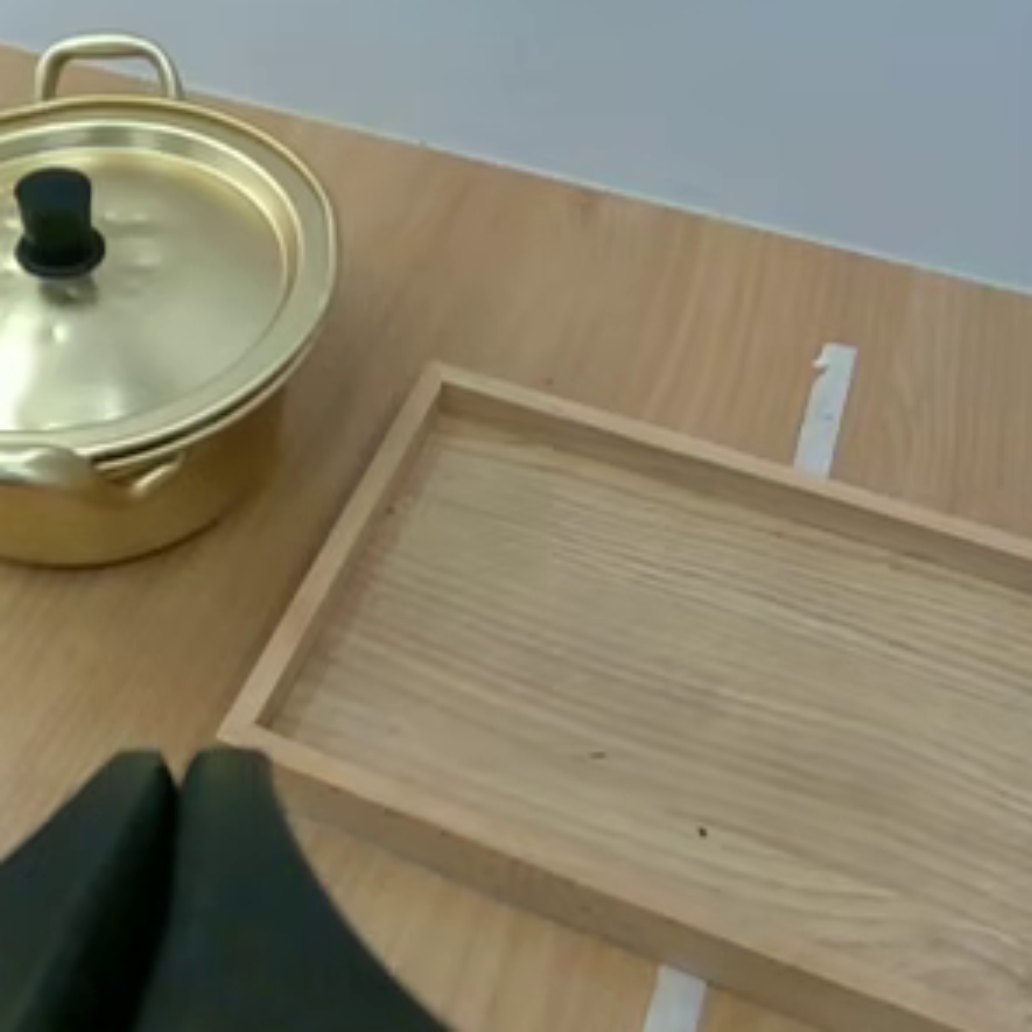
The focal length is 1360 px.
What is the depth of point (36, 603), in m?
0.422
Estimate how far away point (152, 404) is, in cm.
38.0
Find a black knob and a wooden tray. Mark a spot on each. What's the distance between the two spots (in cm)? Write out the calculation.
Black knob: at (61, 246), depth: about 40.6 cm
Wooden tray: at (907, 771), depth: about 37.2 cm
Difference in the image plane: about 28.3 cm
Depth difference = 40.6 - 37.2 = 3.4 cm
Total distance = sqrt(difference in the image plane^2 + depth difference^2) = sqrt(28.3^2 + 3.4^2) = 28.5 cm
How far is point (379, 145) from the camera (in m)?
0.588
